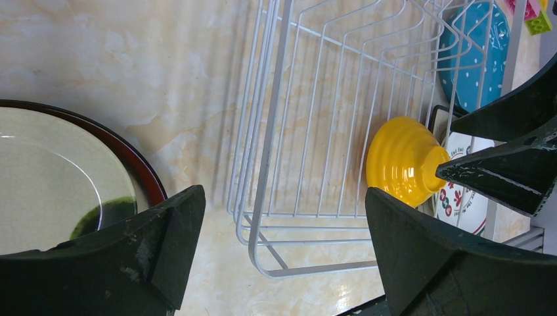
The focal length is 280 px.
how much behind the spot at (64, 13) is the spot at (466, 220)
26.6 centimetres

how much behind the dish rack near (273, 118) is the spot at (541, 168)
3.7 centimetres

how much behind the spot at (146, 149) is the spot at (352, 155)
11.7 centimetres

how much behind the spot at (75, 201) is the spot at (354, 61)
14.3 centimetres

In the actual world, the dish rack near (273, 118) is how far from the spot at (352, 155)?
21.0 centimetres

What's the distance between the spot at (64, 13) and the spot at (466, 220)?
58.8 centimetres

